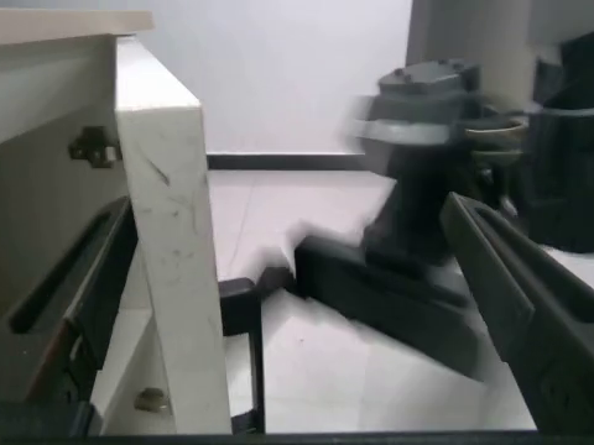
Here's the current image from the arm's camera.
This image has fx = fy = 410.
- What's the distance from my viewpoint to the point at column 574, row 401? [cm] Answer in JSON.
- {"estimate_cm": 7.6}
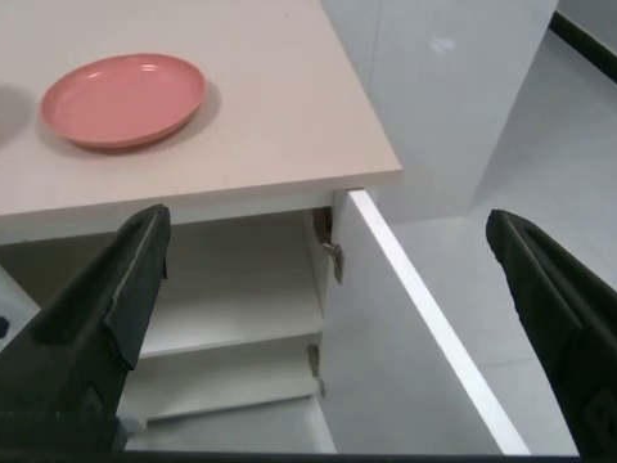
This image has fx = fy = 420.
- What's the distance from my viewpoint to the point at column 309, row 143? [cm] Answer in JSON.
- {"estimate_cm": 41.7}
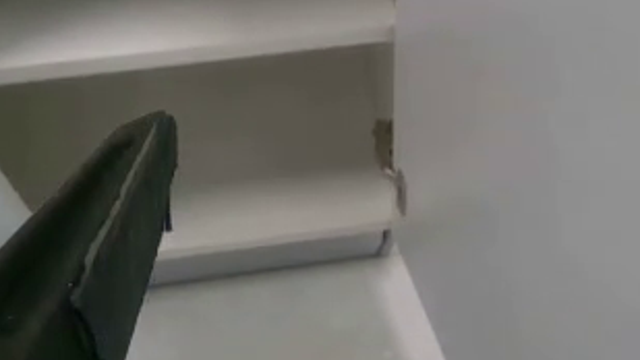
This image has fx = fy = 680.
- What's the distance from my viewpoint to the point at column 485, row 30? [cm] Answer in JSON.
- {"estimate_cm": 38.3}
